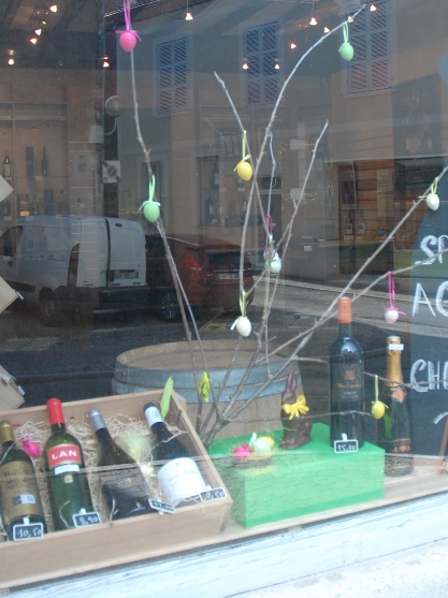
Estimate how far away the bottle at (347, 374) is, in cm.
180.1
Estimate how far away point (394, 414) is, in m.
1.892
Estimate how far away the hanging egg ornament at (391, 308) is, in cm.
194.0
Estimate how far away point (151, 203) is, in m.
1.631
